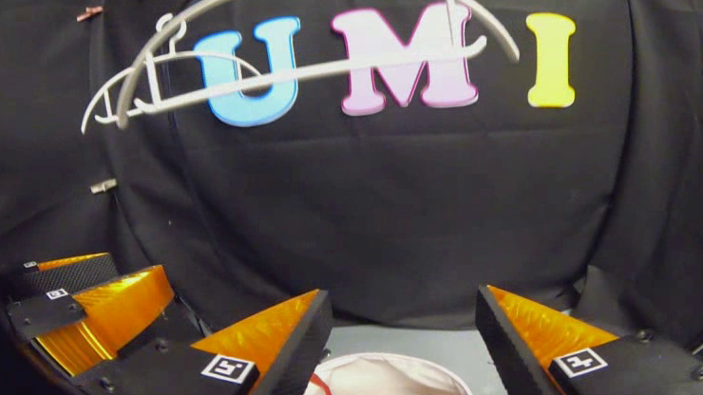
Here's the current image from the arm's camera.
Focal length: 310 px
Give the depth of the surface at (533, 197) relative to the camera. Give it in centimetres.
79.9 centimetres
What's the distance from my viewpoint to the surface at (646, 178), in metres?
0.655 metres
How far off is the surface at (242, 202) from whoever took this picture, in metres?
0.868 metres
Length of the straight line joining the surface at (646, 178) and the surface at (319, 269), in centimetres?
115.6 centimetres
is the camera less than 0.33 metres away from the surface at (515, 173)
no
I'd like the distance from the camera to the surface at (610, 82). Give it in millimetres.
609 millimetres
